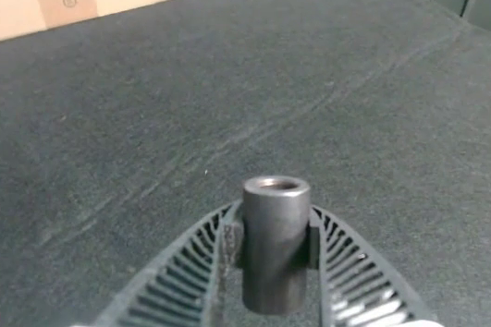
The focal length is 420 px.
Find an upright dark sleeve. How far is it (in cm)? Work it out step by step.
Position in the image: (276, 224)
Edges: (242, 244), (308, 246)
Apparent size = √((308 - 242)² + (246 - 244)²) = 66 px
Real size ≈ 1.9 cm
Depth = focal length × real size / apparent size = 420 × 1.9 / 66 = 12.1 cm
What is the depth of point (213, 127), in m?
0.30
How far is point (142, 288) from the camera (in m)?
0.09
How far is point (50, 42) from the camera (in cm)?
33.6
